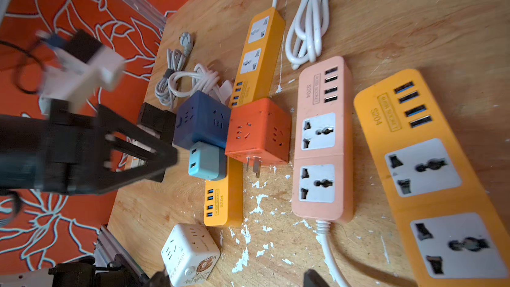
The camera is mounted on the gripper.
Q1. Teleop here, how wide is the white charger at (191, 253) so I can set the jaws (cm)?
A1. 7.5

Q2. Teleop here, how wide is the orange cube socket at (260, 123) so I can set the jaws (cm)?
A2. 7.7

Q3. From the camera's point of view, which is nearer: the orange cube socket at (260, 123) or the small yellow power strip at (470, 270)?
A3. small yellow power strip

